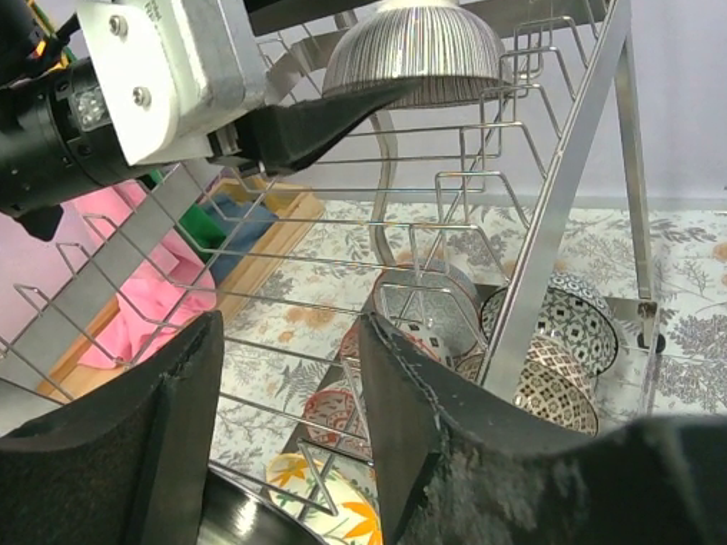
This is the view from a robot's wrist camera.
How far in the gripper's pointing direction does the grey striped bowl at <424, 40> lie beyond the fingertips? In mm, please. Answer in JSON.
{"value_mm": 153}

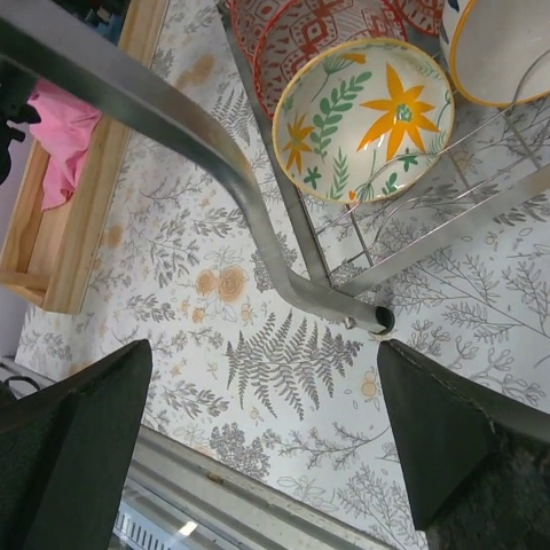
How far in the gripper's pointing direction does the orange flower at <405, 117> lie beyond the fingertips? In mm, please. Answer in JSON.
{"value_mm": 226}

